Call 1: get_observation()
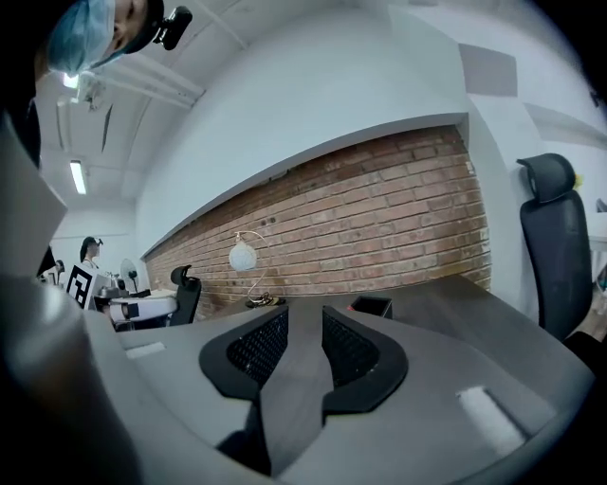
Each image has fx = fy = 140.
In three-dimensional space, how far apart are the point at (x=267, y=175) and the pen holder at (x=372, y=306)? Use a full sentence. The vector from the point at (x=267, y=175) to the pen holder at (x=372, y=306) has a length of 28 inches.
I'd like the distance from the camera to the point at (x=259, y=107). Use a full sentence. The point at (x=259, y=107) lies at roughly 25 inches from the camera.
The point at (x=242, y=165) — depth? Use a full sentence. The depth at the point at (x=242, y=165) is 27 inches.
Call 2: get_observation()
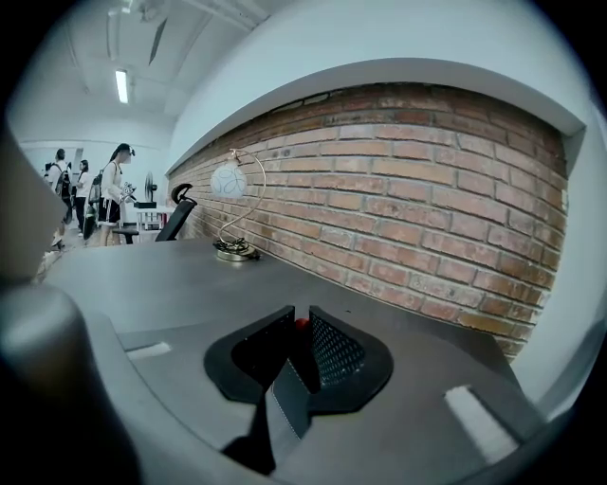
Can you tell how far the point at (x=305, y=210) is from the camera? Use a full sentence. Along the camera's viewing axis, the point at (x=305, y=210) is 20 inches out.
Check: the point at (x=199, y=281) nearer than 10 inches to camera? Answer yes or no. no
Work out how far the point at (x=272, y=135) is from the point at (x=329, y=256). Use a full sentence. In the real scene, the point at (x=272, y=135) and the point at (x=329, y=256) are separated by 24 inches, point to point.
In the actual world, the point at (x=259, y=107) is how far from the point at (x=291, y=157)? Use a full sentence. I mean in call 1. The straight-line distance between the point at (x=259, y=107) and the point at (x=291, y=157) is 18 inches.
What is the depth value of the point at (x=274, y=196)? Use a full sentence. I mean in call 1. The point at (x=274, y=196) appears at a camera distance of 31 inches.
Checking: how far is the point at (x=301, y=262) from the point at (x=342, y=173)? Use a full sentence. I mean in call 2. As the crow flies, the point at (x=301, y=262) to the point at (x=342, y=173) is 13 inches.
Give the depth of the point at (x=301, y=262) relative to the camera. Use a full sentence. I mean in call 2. Judging by eye, the point at (x=301, y=262) is 21 inches from the camera.
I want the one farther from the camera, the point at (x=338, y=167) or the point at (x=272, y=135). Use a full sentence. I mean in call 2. Given the point at (x=338, y=167) and the point at (x=272, y=135), the farther one from the lens is the point at (x=272, y=135).
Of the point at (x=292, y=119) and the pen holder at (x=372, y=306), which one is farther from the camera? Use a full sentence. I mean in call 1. Measured from the camera, the farther of the pen holder at (x=372, y=306) and the point at (x=292, y=119) is the point at (x=292, y=119).
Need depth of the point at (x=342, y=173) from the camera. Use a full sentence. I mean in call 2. The camera's distance to the point at (x=342, y=173) comes out to 17 inches.
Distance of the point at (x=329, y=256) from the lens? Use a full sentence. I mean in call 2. The point at (x=329, y=256) lies at roughly 18 inches from the camera.
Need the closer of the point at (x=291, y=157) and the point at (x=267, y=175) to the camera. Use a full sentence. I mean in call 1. Between the point at (x=291, y=157) and the point at (x=267, y=175), the lens is nearest to the point at (x=291, y=157).
